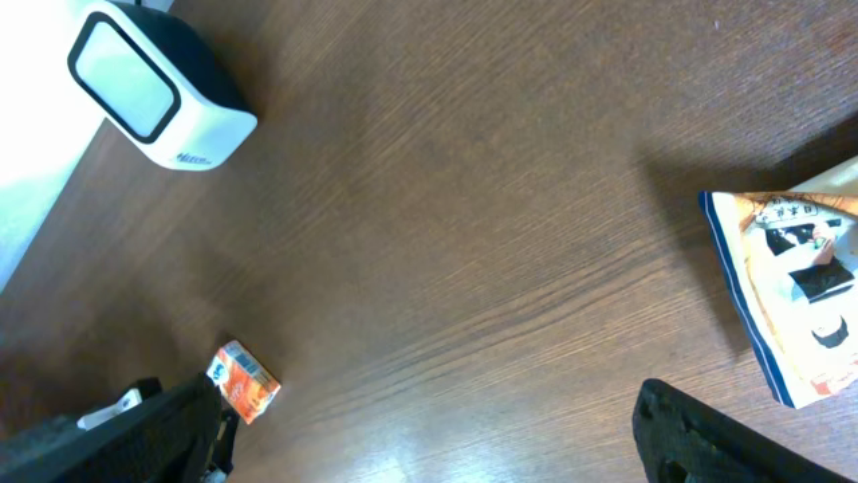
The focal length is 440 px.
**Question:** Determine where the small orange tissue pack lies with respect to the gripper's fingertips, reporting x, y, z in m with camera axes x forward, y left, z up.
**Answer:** [0.362, 0.186, -0.116]

